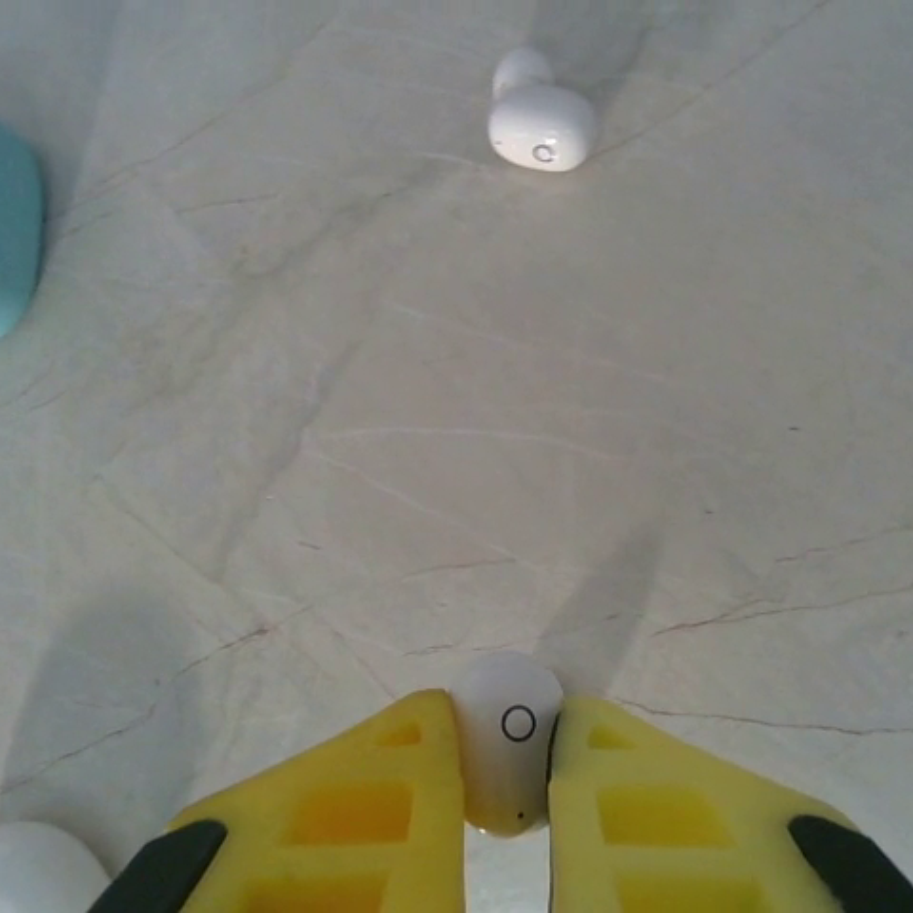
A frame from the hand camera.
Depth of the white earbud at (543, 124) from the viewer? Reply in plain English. 0.144 m or so.
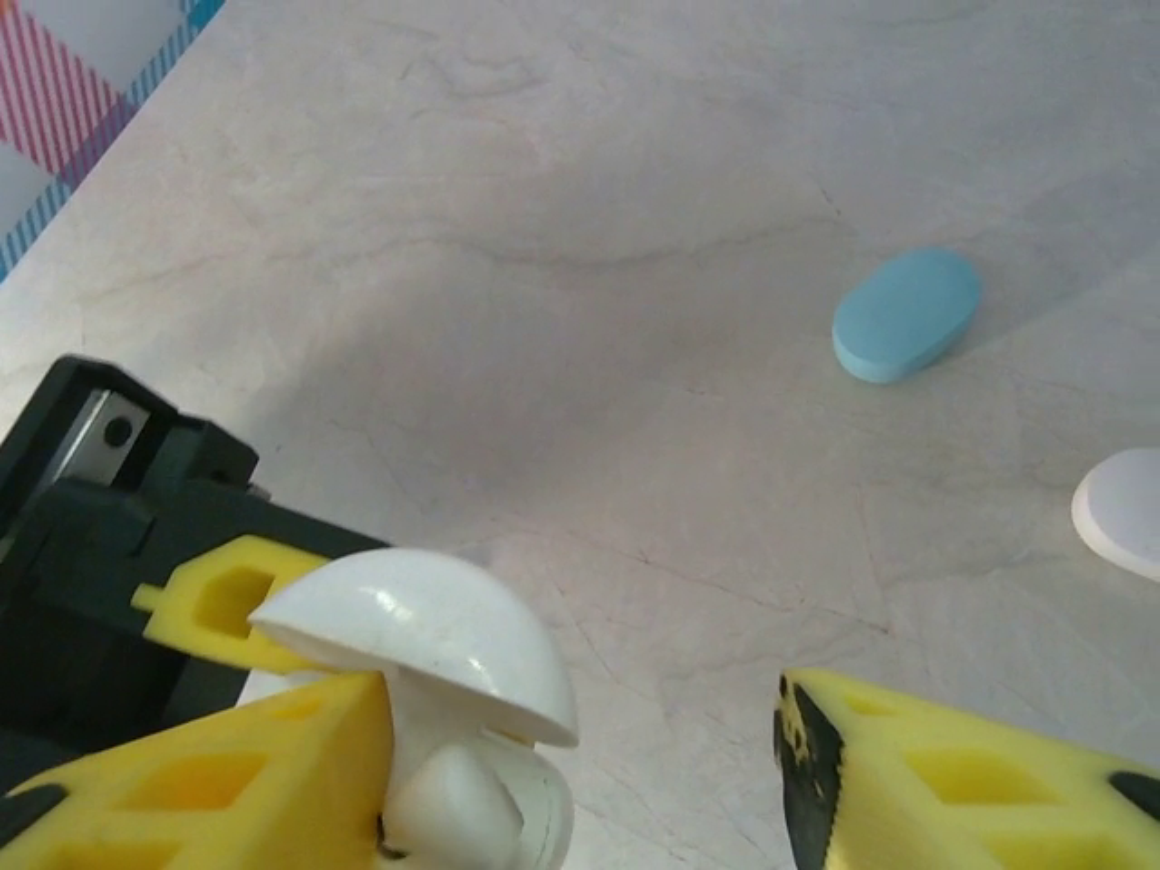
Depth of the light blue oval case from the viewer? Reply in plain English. 0.282 m or so.
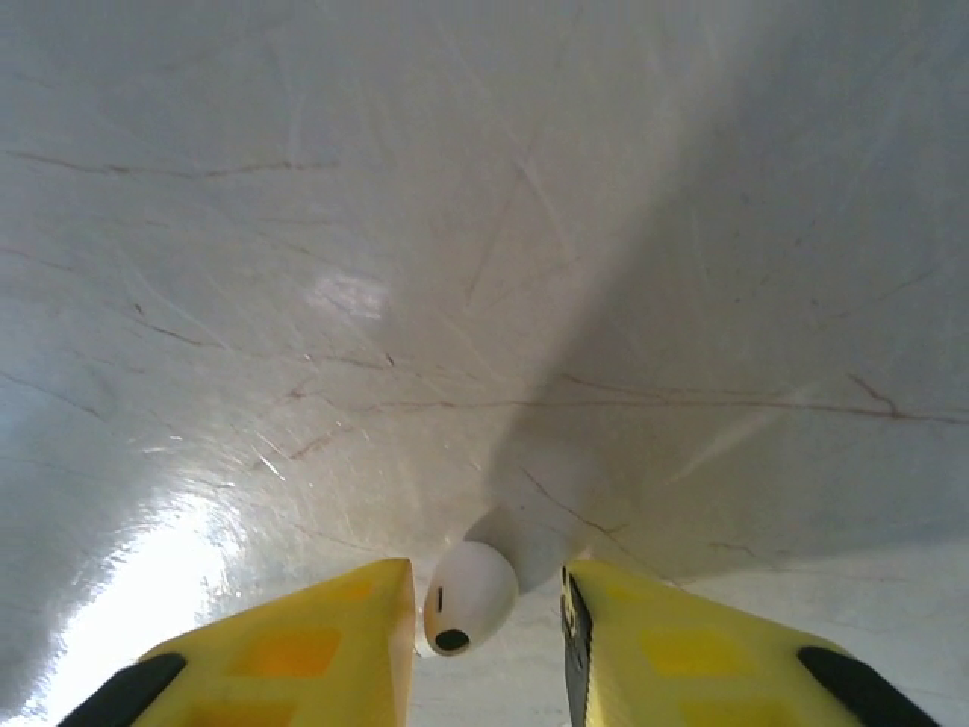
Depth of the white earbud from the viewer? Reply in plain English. 0.090 m or so.
